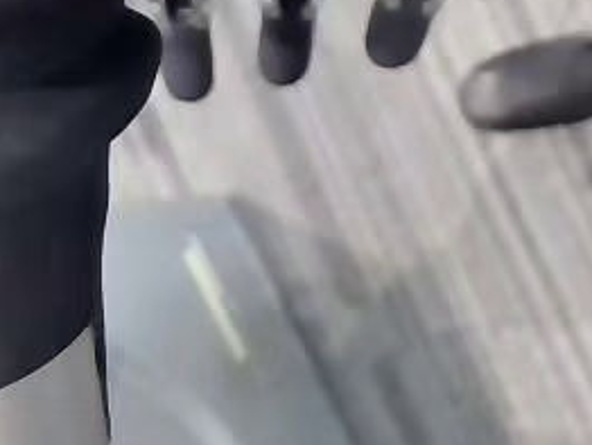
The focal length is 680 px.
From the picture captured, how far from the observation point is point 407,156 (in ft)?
1.968

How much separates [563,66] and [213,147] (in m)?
0.327

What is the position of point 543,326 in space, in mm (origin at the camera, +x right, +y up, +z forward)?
(204, -84, 577)

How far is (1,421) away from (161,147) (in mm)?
639

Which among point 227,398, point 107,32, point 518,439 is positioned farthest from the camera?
point 518,439

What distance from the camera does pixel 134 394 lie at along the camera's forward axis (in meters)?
0.373

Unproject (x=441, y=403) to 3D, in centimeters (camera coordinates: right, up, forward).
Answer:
(12.7, -15.6, 61.7)

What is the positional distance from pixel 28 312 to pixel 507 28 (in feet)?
1.825

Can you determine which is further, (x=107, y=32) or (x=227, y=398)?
(x=227, y=398)

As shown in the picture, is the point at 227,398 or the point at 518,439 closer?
the point at 227,398

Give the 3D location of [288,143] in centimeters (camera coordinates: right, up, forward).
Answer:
(-0.7, 7.6, 63.9)

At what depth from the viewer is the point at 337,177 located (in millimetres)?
626

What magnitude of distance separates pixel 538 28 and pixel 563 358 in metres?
0.270

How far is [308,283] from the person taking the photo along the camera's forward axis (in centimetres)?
59.6

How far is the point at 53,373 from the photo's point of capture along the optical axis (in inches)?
2.80

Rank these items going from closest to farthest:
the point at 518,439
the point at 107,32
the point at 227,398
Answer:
the point at 107,32, the point at 227,398, the point at 518,439

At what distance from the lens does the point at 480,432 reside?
0.607 meters

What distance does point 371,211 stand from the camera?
618 mm

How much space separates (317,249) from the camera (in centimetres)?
64.0

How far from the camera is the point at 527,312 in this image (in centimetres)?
58.0

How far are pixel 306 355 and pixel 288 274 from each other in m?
0.072
